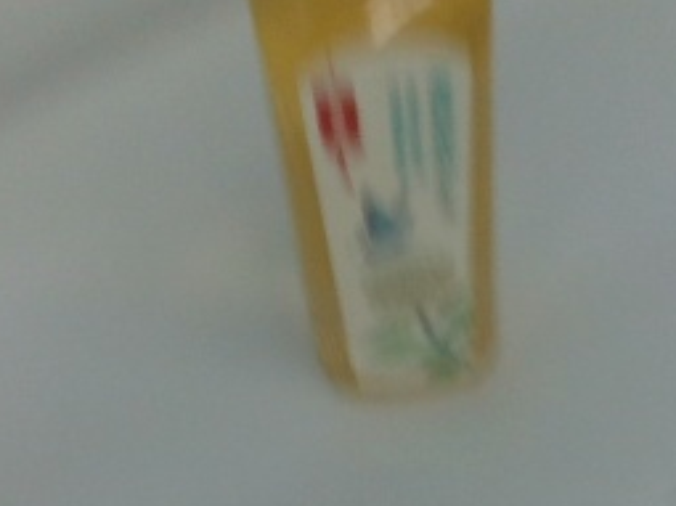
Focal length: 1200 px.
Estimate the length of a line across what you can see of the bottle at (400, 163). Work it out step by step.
Actual size ≈ 5.6 cm
Endpoints: (286, 166), (490, 162)
Size in pixels = √((490 - 286)² + (166 - 162)²) = 204 px
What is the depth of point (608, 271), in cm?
42.6
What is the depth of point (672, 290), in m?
0.42
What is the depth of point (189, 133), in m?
0.49
